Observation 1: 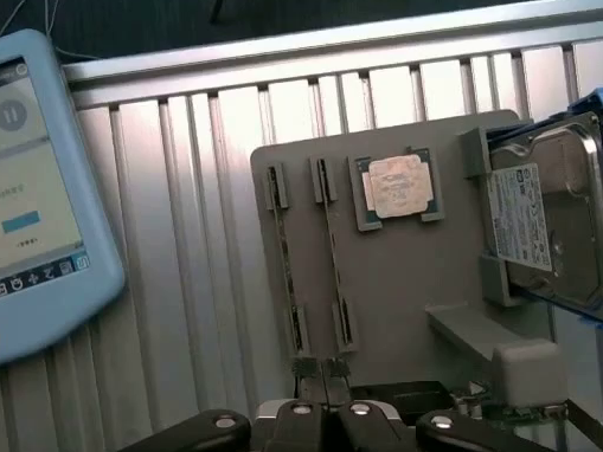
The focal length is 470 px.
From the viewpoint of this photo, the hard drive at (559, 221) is 247 millimeters away.
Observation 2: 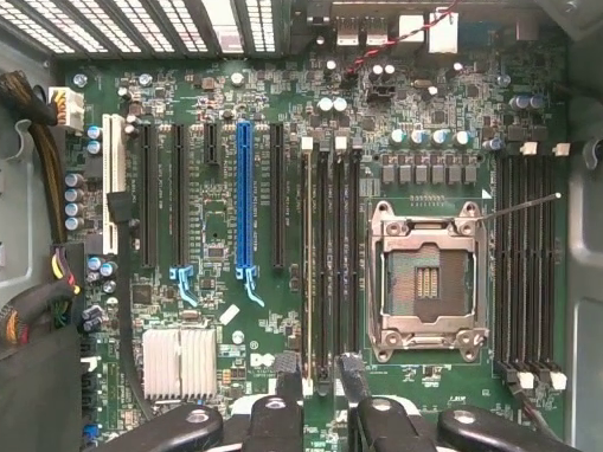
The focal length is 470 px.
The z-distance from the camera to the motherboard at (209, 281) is 296 millimeters.
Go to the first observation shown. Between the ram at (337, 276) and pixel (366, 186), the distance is 70 millimeters.
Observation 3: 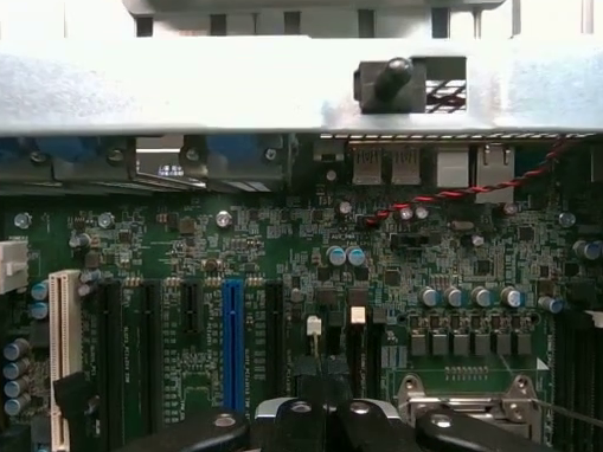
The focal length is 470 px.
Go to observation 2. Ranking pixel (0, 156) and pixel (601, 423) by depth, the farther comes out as pixel (601, 423).
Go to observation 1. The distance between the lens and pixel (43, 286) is 334 millimeters.
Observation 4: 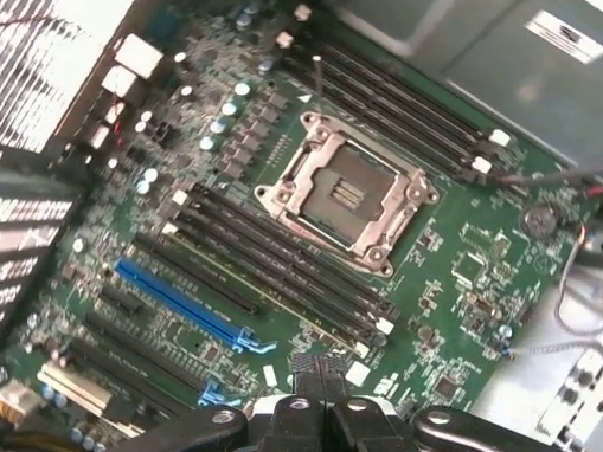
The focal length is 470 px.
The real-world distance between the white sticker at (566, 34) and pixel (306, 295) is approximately 195 millimeters.
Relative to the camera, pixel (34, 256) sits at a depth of 281 millimeters.
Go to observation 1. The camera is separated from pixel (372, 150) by 356 millimeters.
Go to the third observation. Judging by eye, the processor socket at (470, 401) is 231 millimeters from the camera.
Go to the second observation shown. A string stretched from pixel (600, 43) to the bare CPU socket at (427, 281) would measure 171 millimeters.
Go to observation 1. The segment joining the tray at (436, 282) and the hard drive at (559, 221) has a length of 126 millimeters.
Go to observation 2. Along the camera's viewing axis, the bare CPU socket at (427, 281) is 299 millimeters out.
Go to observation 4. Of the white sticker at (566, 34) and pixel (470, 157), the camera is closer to the white sticker at (566, 34).
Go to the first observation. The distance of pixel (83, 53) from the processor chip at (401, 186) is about 1134 millimeters.
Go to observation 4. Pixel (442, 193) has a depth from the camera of 302 millimeters.
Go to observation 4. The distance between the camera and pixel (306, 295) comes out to 299 millimeters.
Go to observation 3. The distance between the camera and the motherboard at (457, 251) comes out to 233 millimeters.
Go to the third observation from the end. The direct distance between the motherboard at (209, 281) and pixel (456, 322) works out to 159 millimeters.
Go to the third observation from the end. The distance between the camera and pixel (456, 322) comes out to 297 millimeters.
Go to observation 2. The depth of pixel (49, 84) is 286 millimeters.
